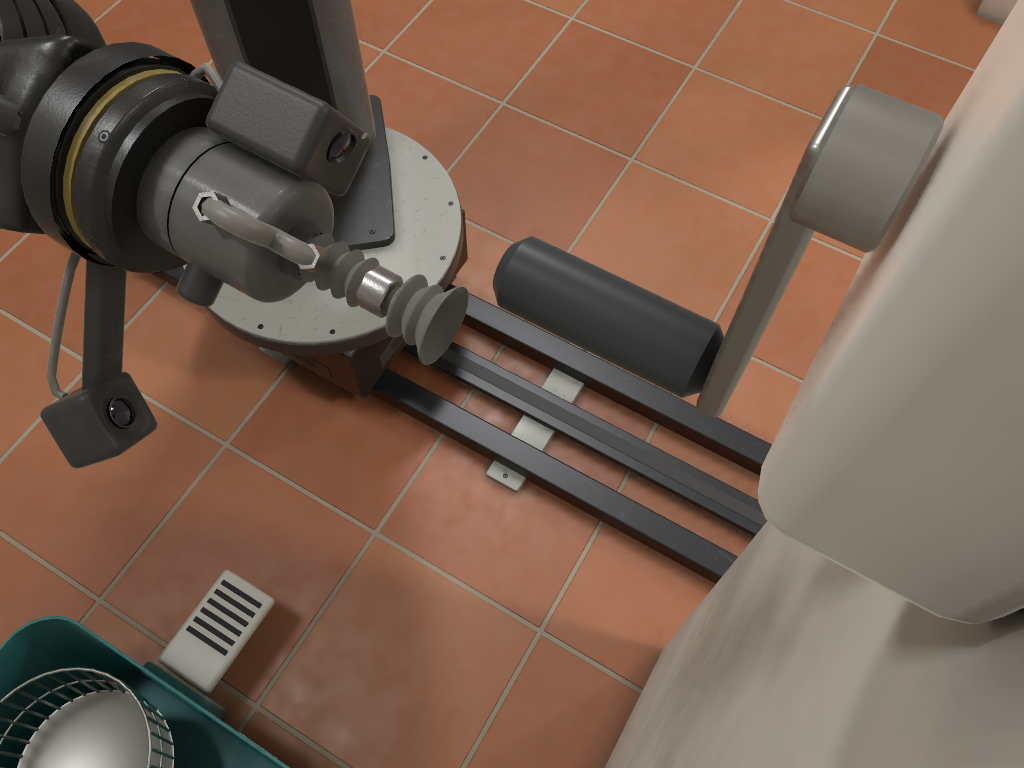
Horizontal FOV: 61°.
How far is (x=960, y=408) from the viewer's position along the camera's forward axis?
131 millimetres

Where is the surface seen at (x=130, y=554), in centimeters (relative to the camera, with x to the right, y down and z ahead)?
(-59.4, 26.6, 134.8)

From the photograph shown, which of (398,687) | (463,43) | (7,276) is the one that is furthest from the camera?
(463,43)

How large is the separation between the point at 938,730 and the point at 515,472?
1.22 m

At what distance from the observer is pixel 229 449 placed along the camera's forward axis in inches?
56.40

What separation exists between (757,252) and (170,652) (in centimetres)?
119.8

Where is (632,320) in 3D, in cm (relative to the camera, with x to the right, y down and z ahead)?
(3.4, -1.8, 24.5)

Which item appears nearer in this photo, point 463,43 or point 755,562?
point 755,562

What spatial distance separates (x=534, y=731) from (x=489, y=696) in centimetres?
8.0

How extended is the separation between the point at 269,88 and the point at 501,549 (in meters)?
1.16

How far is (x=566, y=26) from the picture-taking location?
1.91 m

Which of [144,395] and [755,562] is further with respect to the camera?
[144,395]

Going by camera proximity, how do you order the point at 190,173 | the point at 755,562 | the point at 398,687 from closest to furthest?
the point at 190,173, the point at 755,562, the point at 398,687

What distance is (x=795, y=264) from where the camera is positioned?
0.19 m

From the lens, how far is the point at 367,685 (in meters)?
1.26

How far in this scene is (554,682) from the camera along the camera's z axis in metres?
1.26

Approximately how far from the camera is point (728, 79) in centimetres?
183.7

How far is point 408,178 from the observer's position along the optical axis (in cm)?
138.2

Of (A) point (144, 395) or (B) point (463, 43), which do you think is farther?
(B) point (463, 43)

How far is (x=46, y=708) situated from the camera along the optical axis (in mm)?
1147

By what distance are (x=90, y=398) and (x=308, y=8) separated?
992mm

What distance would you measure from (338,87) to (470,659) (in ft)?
2.82

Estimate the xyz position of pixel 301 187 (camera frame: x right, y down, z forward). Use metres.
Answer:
(-0.061, -0.057, 0.250)
